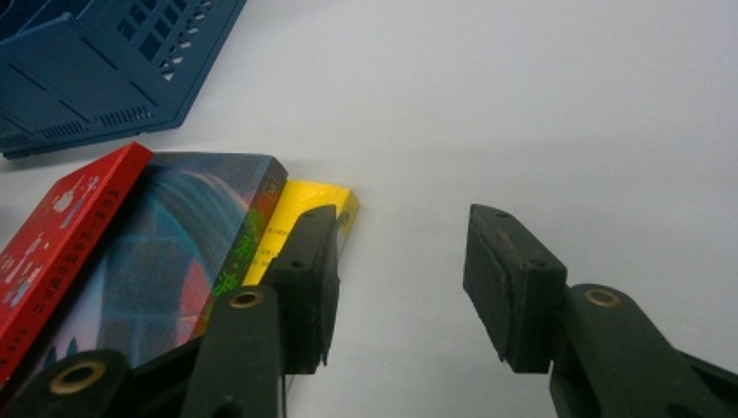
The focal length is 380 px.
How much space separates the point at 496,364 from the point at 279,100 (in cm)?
21.8

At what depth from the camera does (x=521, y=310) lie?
2.81 inches

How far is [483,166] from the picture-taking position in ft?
0.595

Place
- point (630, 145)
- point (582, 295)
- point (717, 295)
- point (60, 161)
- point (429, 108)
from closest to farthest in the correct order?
point (582, 295)
point (717, 295)
point (630, 145)
point (429, 108)
point (60, 161)

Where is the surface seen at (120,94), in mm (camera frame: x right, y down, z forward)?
(-183, -86, 278)

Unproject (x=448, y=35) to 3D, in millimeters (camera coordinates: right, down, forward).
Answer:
(51, -112, 240)

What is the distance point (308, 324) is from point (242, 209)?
0.113 metres

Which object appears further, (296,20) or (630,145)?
(296,20)

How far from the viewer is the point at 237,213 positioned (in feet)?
0.573

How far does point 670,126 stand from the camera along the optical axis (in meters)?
0.159

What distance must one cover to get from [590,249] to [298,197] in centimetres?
13.1

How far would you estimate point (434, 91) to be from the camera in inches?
8.61

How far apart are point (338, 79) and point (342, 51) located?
1.19 inches

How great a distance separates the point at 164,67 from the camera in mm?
294

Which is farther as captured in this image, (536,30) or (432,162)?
(536,30)

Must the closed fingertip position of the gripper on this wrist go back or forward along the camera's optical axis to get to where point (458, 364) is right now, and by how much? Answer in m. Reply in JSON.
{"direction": "forward", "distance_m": 0.028}

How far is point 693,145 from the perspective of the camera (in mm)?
152

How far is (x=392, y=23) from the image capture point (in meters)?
0.268

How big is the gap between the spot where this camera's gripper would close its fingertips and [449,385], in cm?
6.5

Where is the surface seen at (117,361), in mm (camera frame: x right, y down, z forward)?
(-37, 22, 56)

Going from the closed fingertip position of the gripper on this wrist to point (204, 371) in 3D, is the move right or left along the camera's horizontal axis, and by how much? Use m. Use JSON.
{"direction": "left", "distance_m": 0.032}

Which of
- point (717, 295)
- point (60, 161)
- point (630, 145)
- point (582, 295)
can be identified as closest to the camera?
point (582, 295)

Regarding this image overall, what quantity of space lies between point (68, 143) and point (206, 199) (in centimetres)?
26.0

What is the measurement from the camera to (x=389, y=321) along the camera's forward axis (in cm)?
15.8

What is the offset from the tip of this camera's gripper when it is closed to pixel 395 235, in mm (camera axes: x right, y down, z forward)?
(4, 4, 66)

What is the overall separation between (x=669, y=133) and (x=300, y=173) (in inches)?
7.05

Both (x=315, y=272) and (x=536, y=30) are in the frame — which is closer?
(x=315, y=272)
